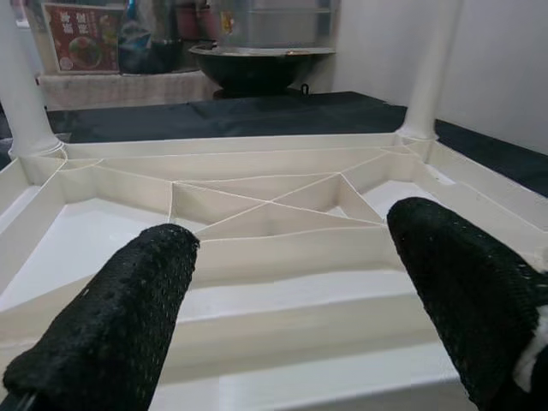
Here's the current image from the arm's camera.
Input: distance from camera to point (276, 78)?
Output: 37.5in
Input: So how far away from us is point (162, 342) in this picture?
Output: 3.0in
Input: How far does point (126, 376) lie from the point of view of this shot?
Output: 2.4in
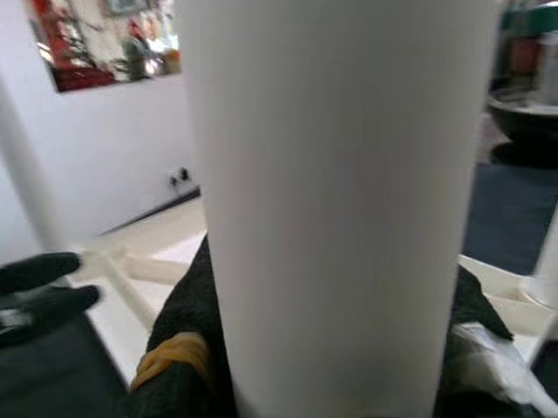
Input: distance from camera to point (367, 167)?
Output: 2.0in
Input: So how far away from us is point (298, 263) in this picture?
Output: 2.3in
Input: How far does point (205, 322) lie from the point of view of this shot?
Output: 2.6in
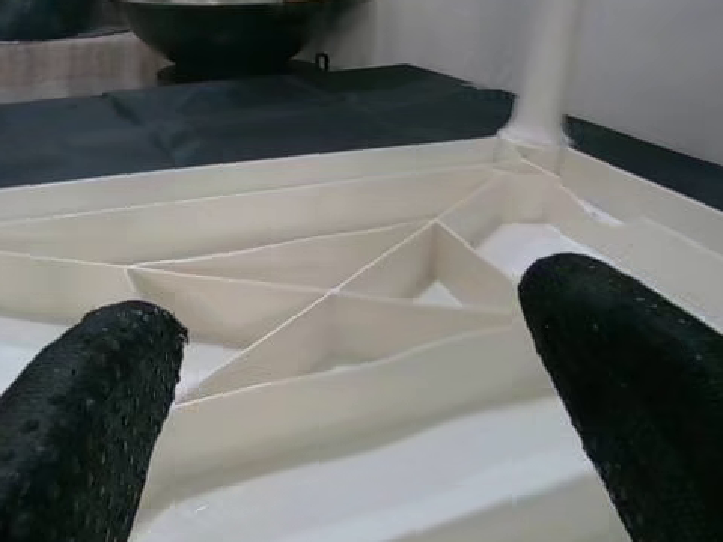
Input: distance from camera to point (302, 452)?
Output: 8.0in
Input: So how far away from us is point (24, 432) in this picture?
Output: 2.4in
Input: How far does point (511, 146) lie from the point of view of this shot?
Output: 17.1in
